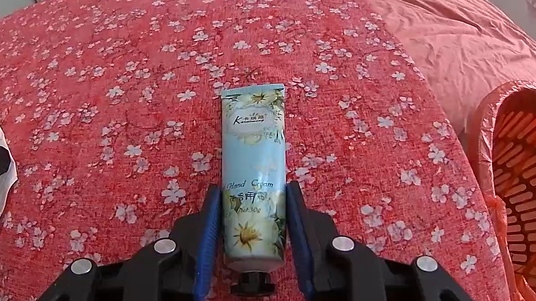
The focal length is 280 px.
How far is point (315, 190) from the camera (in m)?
0.13
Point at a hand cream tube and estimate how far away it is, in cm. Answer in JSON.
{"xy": [254, 111], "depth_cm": 13.3}
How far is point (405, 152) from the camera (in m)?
0.14
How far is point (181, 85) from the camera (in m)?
0.18
